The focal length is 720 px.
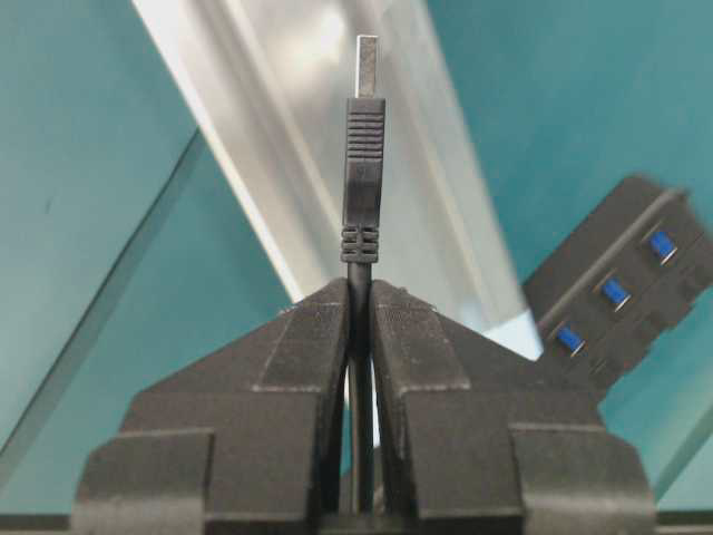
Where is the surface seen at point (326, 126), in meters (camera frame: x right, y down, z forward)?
(-0.007, -0.041, 0.197)

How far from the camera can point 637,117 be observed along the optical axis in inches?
9.15

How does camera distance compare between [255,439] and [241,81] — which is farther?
[241,81]

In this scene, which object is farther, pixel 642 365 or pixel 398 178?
pixel 642 365

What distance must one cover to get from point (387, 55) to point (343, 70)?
0.01 metres

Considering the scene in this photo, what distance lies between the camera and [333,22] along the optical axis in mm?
184

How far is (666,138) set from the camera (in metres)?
0.24

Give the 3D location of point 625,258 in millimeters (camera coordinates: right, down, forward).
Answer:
(86, -6, 229)

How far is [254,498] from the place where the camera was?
7.8 cm

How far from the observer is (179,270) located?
0.703 feet

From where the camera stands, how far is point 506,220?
9.28 inches

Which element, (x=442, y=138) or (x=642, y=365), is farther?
(x=642, y=365)

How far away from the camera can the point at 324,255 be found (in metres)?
0.21

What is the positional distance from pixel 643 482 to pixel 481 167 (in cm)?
15.7

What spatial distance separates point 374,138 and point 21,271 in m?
0.12

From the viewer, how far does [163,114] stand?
19.4 centimetres

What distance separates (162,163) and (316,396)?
0.417 feet
